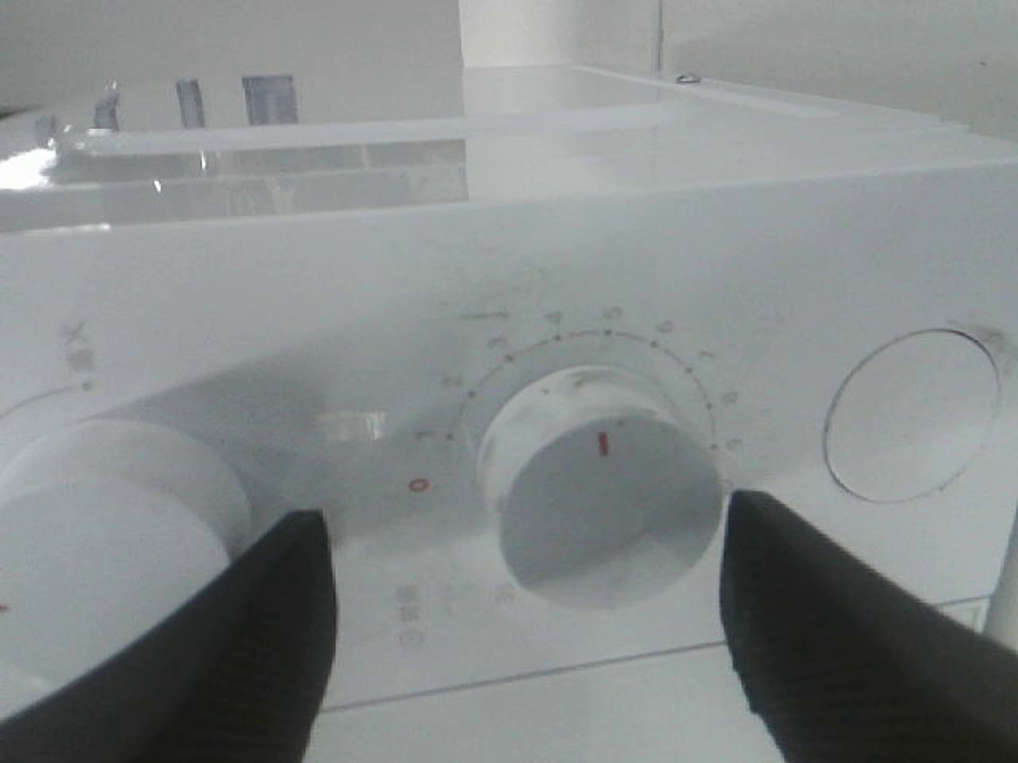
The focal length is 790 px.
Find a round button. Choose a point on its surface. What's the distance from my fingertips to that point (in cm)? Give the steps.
Where the fingertips would meet: pixel (510, 558), depth: about 12.0 cm
Round button: pixel (913, 415), depth: about 14.5 cm
Forward = object depth - fingertip depth = 14.5 - 12.0 = 2.5 cm
Right of the fingertips: about 7.3 cm
Down from the fingertips: about -2.0 cm
Straight-line distance = sqrt(forward^2 + right^2 + down^2) = sqrt(2.5^2 + 7.3^2 + (-2.0)^2) = 8.0 cm
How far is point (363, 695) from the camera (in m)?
0.151
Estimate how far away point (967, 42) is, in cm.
18.4
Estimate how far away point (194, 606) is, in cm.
8.5
